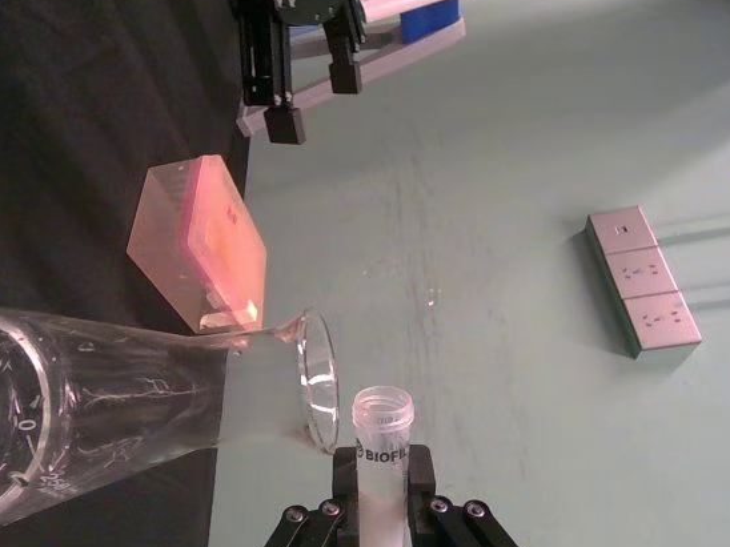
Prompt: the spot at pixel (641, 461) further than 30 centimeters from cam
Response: yep

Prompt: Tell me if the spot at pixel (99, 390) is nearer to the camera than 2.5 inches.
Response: nope

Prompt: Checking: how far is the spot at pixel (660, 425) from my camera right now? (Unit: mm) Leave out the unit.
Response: 721

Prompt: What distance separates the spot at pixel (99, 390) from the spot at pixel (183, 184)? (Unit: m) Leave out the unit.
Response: 0.234

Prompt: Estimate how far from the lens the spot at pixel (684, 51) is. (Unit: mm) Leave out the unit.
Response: 1113

